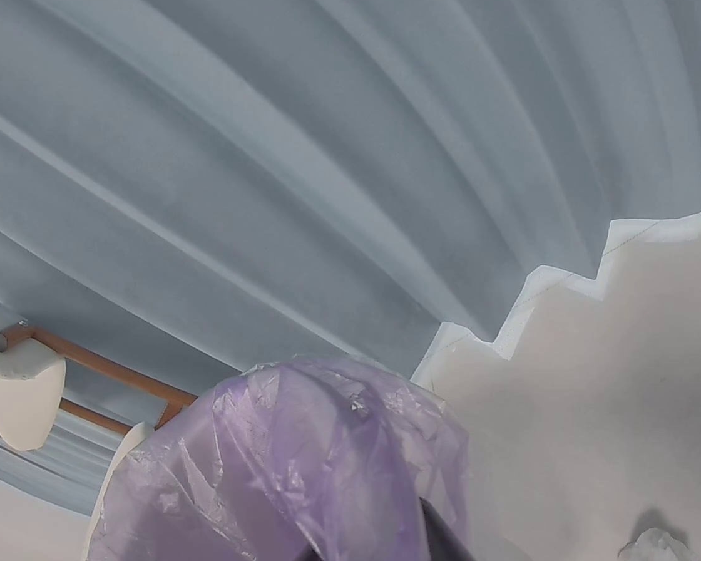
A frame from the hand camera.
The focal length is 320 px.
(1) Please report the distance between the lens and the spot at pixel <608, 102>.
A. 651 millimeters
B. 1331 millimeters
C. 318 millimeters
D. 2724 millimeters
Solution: C
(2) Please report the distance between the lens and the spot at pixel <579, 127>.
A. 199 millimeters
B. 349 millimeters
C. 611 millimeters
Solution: B
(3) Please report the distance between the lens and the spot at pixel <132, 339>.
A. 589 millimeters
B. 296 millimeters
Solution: A
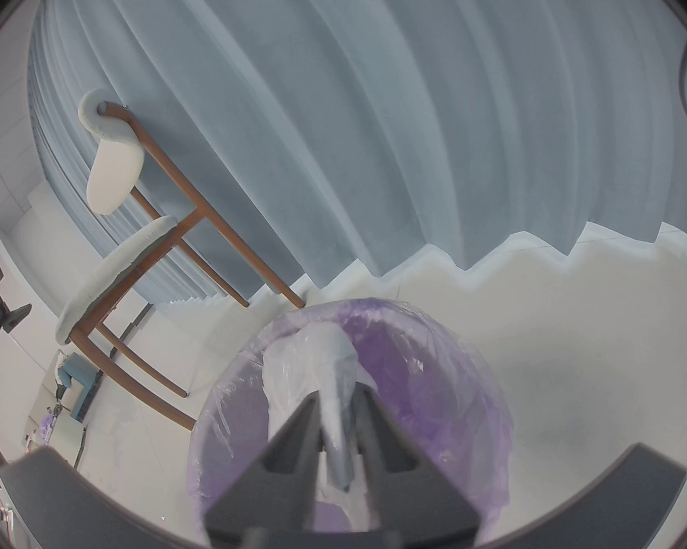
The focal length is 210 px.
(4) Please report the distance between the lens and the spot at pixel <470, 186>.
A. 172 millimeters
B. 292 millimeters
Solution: B
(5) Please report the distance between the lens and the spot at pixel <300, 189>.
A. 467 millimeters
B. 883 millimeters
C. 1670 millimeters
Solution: A
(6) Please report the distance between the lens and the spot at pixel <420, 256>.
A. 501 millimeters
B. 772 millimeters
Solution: A
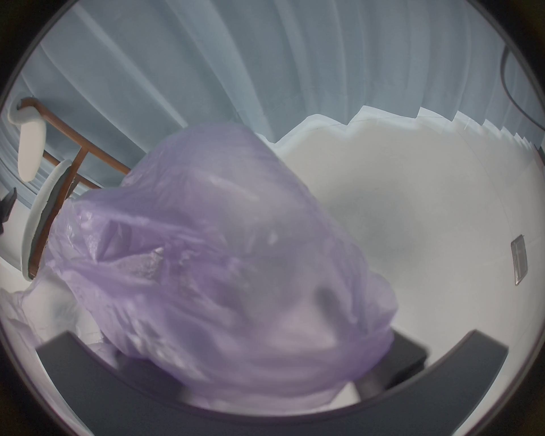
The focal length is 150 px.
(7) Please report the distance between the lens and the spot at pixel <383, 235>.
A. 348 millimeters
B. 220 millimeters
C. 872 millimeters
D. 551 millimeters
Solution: B
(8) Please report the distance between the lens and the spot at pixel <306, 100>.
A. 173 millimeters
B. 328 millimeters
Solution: B
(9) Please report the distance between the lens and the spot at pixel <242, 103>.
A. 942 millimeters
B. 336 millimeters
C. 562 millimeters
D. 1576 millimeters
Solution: B
